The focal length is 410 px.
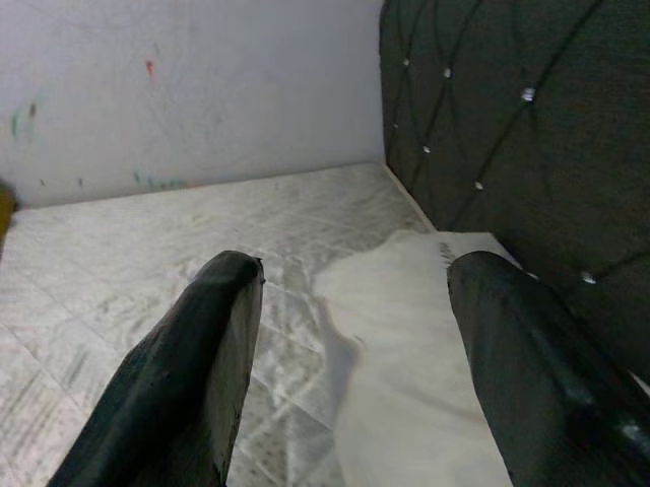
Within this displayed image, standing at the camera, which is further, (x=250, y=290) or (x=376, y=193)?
(x=376, y=193)

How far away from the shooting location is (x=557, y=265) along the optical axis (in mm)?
513

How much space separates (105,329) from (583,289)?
77.2cm

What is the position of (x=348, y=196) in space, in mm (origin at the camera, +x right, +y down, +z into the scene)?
(68, -122, 1154)

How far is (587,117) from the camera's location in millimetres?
428

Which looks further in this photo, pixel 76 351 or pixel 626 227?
pixel 76 351

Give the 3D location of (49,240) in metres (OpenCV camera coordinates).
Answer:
(-0.756, 0.002, 1.134)

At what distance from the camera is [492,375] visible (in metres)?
0.085

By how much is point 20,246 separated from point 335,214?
2.836 feet

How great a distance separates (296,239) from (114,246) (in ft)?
1.580

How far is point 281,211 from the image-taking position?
112.3 cm

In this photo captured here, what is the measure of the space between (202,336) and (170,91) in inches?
53.05

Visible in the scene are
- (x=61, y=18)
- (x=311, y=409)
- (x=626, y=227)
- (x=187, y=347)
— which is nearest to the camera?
(x=187, y=347)

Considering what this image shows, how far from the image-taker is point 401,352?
433mm

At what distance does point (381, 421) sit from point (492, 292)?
0.345m

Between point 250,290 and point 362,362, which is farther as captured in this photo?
point 362,362

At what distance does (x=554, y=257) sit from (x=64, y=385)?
2.450 feet

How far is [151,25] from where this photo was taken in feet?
3.822

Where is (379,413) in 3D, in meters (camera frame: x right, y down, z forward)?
(0.053, 0.166, 0.396)

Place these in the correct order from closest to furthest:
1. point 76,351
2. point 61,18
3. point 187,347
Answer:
1. point 187,347
2. point 76,351
3. point 61,18

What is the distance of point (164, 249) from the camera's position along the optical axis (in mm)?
1015

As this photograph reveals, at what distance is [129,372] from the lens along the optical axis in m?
0.062

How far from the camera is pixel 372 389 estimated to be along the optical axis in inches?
16.51
